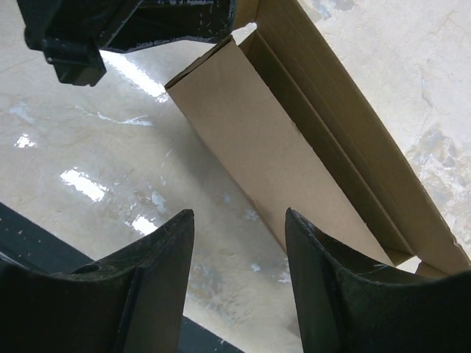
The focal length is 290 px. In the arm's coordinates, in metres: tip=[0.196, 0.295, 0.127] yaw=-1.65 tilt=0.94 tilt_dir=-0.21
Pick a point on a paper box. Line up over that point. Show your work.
Paper box: at (265, 140)
Spot straight below the gripper: (219, 207)
Error right in the image ~ 0.018 m
Error up in the image ~ 0.043 m
Image right, in the arm's axes = (cos(yaw), sin(yaw)) = (cos(-1.65), sin(-1.65)) = (-0.079, -0.997)
Image up, in the arm's axes = (-sin(yaw), cos(yaw)) = (0.997, -0.079)
Move = error right * image right + error up * image up = 0.018 * (-0.079, -0.997) + 0.043 * (0.997, -0.079) = (0.041, -0.021) m
Target = tip + move = (0.196, 0.295) + (0.041, -0.021) = (0.237, 0.274) m
Length of the move = sqrt(0.041**2 + (-0.021)**2) = 0.046 m
Already lined up (within 0.02 m)? 0.046 >= 0.02, so no
